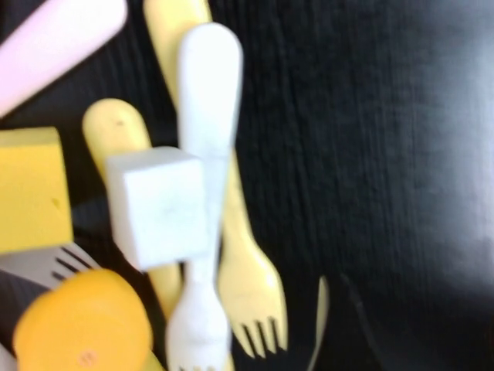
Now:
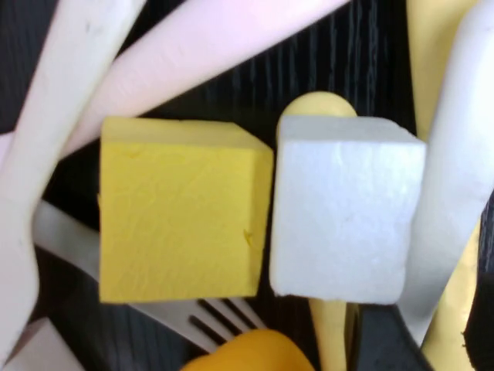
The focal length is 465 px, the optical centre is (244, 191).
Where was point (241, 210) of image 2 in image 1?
[49, 186]
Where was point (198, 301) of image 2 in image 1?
[54, 259]
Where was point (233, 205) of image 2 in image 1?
[43, 184]
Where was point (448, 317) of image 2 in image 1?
[227, 242]
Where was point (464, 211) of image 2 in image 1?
[210, 168]
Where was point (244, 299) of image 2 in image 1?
[90, 254]
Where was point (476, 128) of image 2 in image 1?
[203, 114]
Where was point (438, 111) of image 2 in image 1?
[181, 105]
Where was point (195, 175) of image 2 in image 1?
[11, 167]
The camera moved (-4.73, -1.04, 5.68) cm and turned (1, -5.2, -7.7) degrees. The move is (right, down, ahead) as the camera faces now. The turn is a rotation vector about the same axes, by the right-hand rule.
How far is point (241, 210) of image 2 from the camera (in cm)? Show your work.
Same point in image 1: (49, 186)
Lens distortion: small
Without the rotation = (49, 186) rotated by (-1, 5.2, 7.7) degrees = (99, 172)
Disparity in x = 99 - 241 = -142 px
Pixels from centre = 99 - 244 = -145 px
Depth = (focal length × move right - pixels from centre × move ahead) / disparity = (465 × (-4.73) - (-145) × 5.68) / (-142) = (-2199.45 - (-823.6)) / (-142) = -1375.85 / (-142) = 9.7 cm
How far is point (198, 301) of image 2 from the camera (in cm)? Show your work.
Same point in image 1: (54, 259)
Lens distortion: small
Without the rotation = (54, 259) rotated by (-1, 5.2, 7.7) degrees = (94, 242)
Disparity in x = 94 - 198 = -104 px
Pixels from centre = 94 - 244 = -150 px
Depth = (focal length × move right - pixels from centre × move ahead) / disparity = (465 × (-4.73) - (-150) × 5.68) / (-104) = (-2199.45 - (-852)) / (-104) = -1347.45 / (-104) = 13.0 cm
